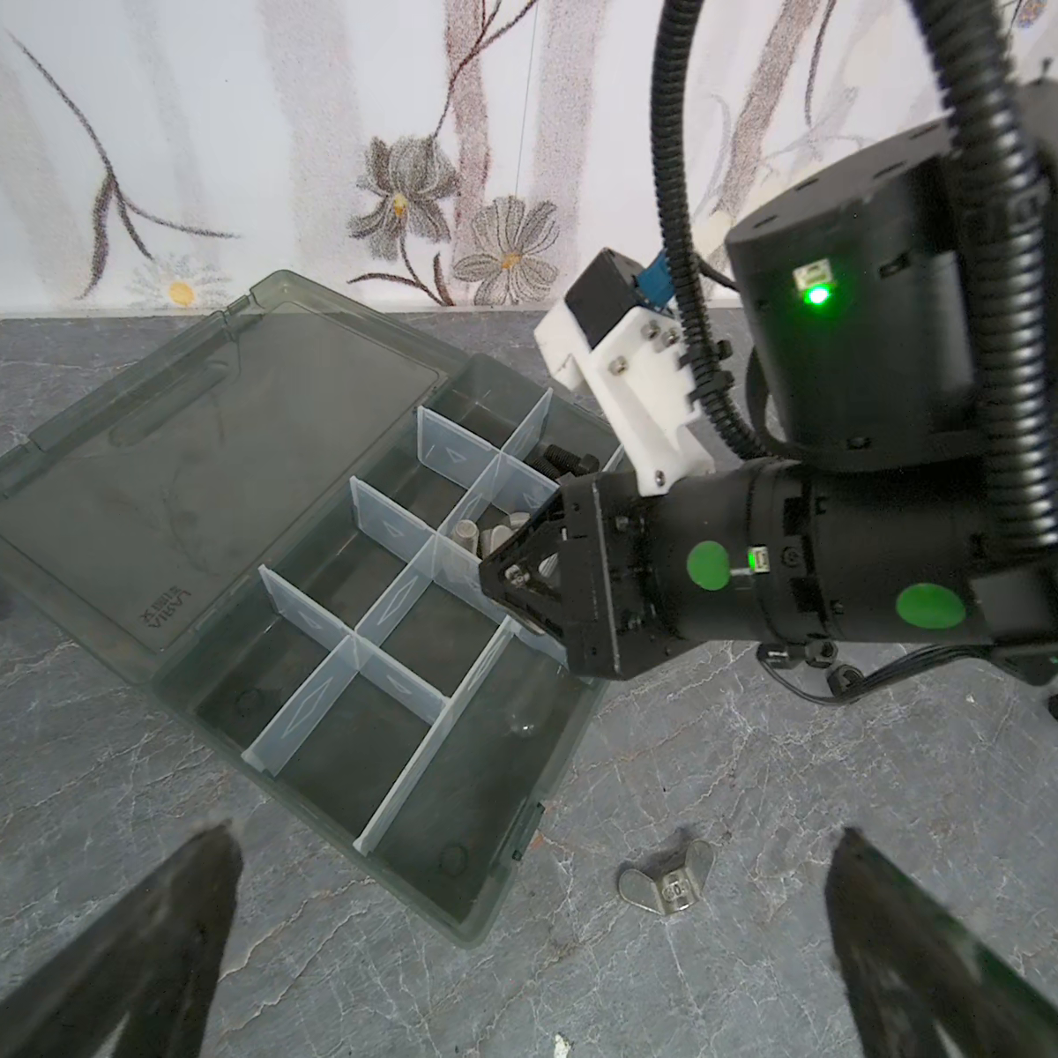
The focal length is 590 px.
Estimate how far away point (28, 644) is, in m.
0.34
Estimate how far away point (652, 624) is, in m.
0.21
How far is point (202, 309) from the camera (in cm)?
52.1
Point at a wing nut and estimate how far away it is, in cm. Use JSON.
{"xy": [663, 879], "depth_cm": 31.6}
